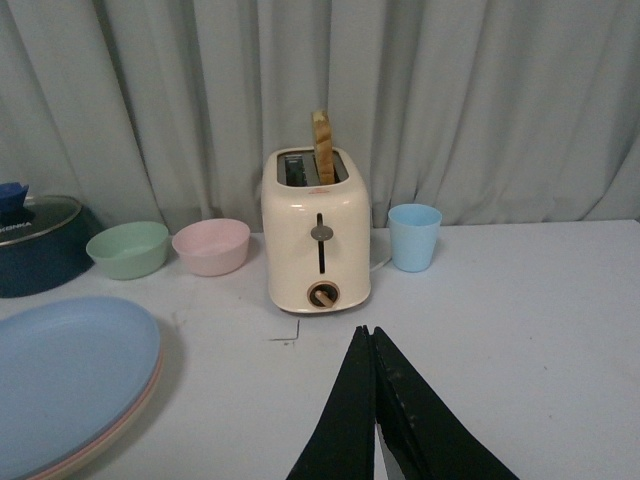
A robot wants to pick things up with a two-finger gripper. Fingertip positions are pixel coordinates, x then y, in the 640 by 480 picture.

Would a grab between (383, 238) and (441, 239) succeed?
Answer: Yes

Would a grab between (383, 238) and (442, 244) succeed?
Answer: Yes

